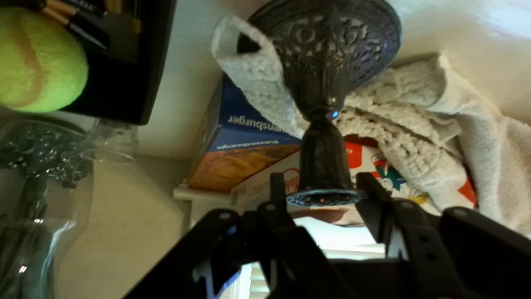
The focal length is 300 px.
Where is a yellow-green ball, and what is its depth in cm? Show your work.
Location: (41, 62)
Edges: (44, 16), (44, 112)
Size in pixels = 112 − 16 = 96 px
Physical size ≈ 5.7 cm
Distance from the camera = focal length × physical size ÷ size in pixels = 300 × 5.7 ÷ 96 = 17.8 cm
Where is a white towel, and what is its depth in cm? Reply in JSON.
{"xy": [489, 153], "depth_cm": 22.7}
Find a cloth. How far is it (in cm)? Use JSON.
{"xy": [261, 79], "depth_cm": 16.8}
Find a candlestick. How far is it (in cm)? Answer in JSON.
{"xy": [325, 153], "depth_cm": 14.5}
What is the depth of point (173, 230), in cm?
48.7
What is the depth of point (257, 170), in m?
0.36
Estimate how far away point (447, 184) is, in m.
0.24
